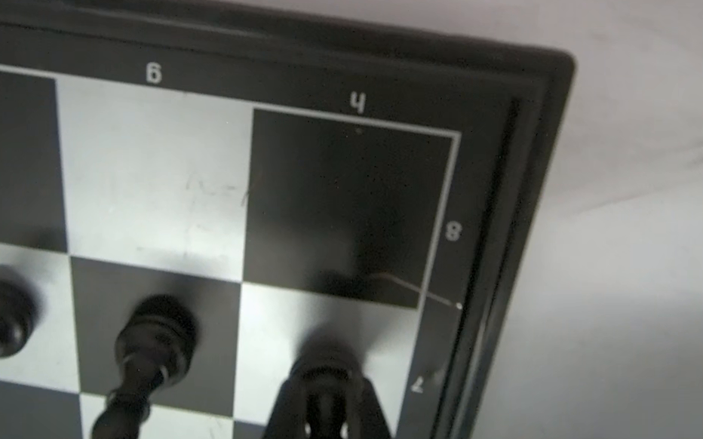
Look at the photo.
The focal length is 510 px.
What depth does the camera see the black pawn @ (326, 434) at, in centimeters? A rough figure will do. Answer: ~10 cm
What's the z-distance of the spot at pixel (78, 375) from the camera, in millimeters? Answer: ~119 mm
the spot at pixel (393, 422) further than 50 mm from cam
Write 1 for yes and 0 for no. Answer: 1
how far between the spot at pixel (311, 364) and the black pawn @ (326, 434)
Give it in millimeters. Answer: ~16 mm
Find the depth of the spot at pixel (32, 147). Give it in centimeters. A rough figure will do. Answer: ~9 cm
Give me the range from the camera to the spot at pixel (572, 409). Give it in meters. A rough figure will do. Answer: ~0.15 m
